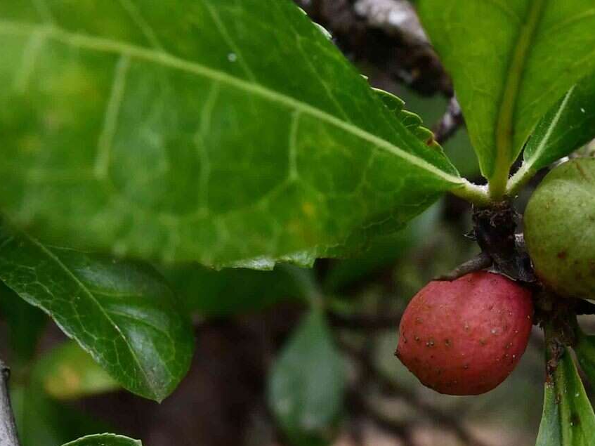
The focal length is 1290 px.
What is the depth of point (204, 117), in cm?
11.3
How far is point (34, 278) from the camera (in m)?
0.161
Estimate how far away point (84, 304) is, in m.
0.160
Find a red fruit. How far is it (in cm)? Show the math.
Pixel: (466, 333)
Endpoints: (404, 364), (532, 298)
Apparent size = sqrt((532 - 404)^2 + (364 - 298)^2) = 144 px
True size ≈ 1.6 cm
Distance from the camera = focal length * true size / apparent size = 1290 * 1.6 / 144 = 14.3 cm
